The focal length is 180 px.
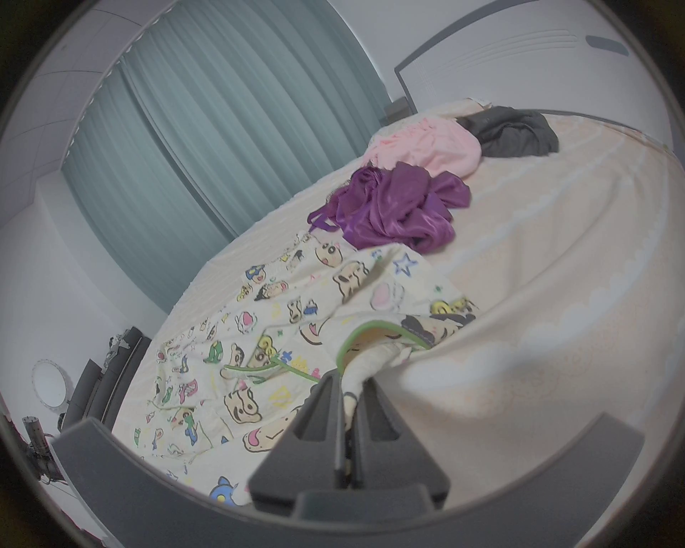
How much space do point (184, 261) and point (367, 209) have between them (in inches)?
77.81

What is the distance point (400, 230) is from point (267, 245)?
466mm

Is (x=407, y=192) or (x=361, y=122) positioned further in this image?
(x=361, y=122)

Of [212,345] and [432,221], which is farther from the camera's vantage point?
[212,345]

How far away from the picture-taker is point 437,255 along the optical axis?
6.73 inches

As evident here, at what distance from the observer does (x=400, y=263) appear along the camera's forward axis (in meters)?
0.170

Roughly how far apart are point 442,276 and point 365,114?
1707mm

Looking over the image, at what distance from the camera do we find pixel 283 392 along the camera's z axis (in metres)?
0.142

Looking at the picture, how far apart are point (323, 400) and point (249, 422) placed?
124 mm

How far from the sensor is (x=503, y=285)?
0.370ft

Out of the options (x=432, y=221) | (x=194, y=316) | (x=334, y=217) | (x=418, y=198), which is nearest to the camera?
(x=432, y=221)

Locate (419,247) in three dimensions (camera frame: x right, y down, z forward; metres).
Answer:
(0.076, -0.026, 0.174)

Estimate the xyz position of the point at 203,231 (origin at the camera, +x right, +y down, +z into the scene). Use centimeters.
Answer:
(-123.1, -37.8, 137.9)

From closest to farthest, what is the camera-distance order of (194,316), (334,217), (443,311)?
(443,311)
(334,217)
(194,316)

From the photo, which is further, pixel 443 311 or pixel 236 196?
pixel 236 196

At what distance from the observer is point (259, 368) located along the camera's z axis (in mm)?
169

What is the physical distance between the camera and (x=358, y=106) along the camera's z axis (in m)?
1.177

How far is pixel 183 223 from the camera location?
4.245 ft

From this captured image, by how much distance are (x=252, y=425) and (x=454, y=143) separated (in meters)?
0.469

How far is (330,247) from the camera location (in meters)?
0.235

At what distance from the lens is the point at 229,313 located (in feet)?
1.000

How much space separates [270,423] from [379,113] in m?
1.876

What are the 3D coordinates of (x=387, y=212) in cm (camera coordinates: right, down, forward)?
(5.3, -7.1, 20.4)
